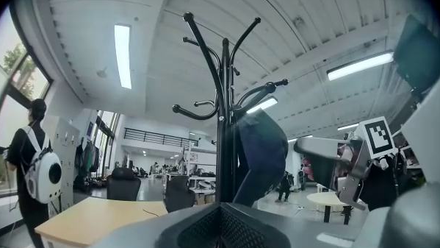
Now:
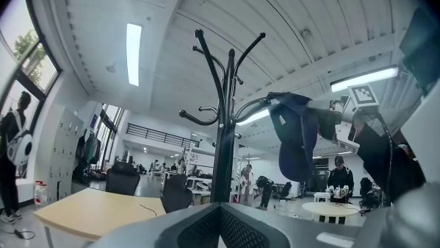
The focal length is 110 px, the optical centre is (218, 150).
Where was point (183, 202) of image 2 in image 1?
[186, 203]
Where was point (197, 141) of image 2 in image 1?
[196, 140]
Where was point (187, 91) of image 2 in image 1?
[182, 90]
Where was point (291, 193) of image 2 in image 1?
[293, 185]
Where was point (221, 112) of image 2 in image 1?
[220, 104]
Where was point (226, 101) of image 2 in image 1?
[224, 91]
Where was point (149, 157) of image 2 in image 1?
[149, 160]
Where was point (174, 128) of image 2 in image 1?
[171, 129]
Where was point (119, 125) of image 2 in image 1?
[116, 130]
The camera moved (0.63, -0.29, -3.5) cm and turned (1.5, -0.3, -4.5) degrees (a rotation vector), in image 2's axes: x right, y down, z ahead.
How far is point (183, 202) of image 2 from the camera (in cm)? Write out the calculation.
Same point in image 1: (186, 203)
Lens distortion: small
Corrected for the turn = (186, 203) rotated by (-1.5, 0.3, 4.5) degrees = (182, 204)
Shift in y = 204 - 202 = 2 px, too small to triangulate
Depth ~ 98.1 cm
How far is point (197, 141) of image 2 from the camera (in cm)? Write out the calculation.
Same point in image 1: (196, 140)
Lens distortion: small
Corrected for the turn = (196, 140) rotated by (-1.5, 0.3, 4.5) degrees = (197, 141)
Shift in x = 197 - 197 = 0 px, too small to triangulate
Depth ~ 515.4 cm
